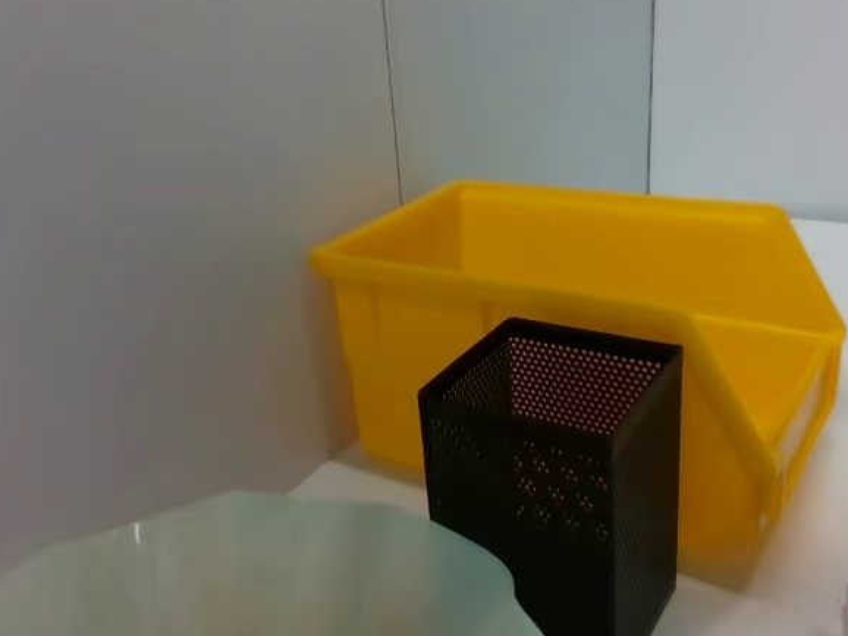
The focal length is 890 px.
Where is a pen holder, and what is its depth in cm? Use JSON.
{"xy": [559, 472], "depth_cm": 28.8}
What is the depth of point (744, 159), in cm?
79.1
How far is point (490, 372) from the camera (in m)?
0.356
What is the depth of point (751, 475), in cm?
33.8
